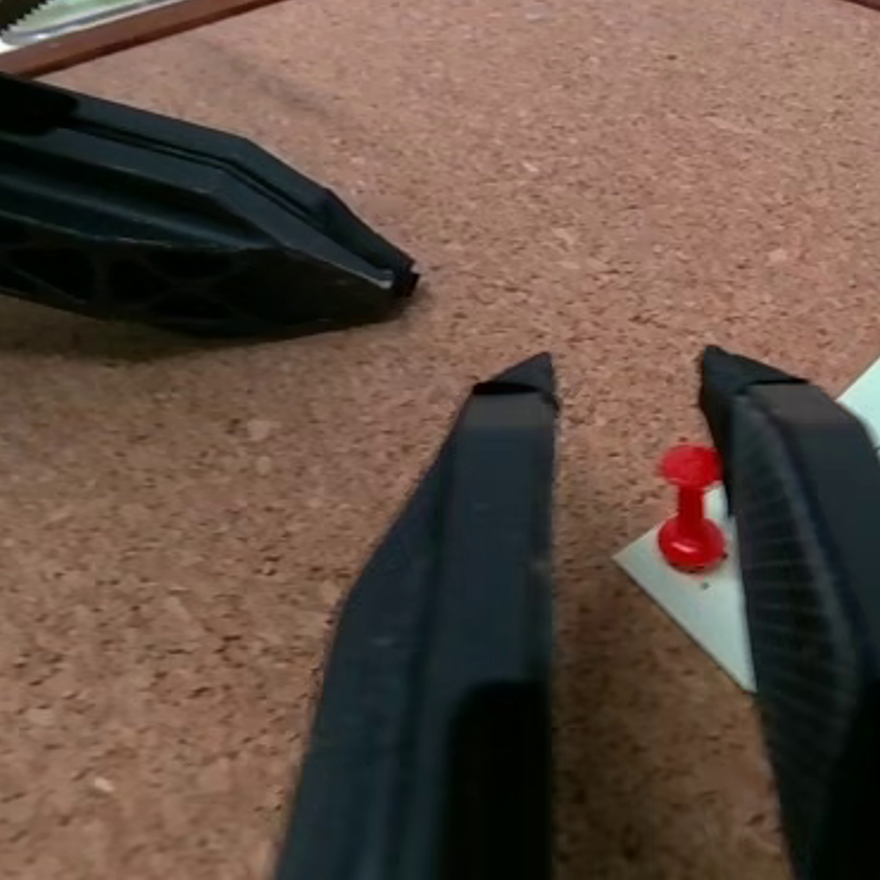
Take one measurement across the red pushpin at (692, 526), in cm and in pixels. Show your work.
True span ≈ 1.5 cm
Endpoints: (692, 443), (692, 574)
Span in pixels = 574 − 443 = 131 px
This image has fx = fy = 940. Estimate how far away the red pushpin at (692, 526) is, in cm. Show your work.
Distance from the camera = focal length × true span / span in pixels = 940 × 1.5 / 131 = 10.8 cm
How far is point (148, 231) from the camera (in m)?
0.129
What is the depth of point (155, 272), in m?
0.133
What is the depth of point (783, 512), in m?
0.072
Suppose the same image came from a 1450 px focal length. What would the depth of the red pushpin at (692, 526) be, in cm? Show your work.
Distance from the camera = focal length × true span / span in pixels = 1450 × 1.5 / 131 = 16.6 cm
